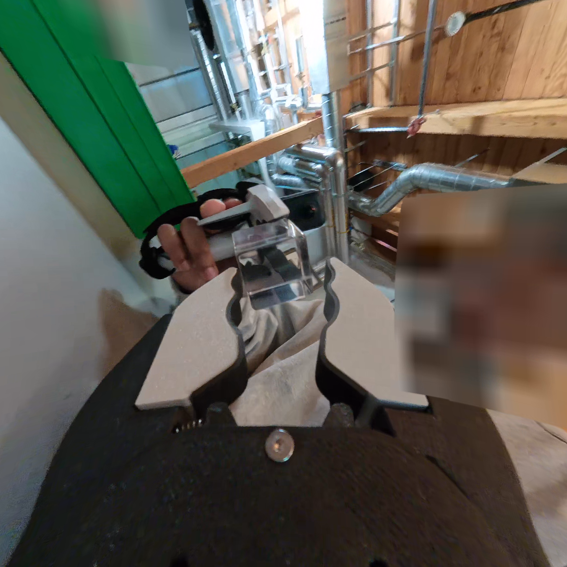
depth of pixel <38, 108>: 0.8 feet
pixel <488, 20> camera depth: 5.9 feet
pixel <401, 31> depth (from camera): 7.7 feet
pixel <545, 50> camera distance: 5.4 feet
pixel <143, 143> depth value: 1.0 feet
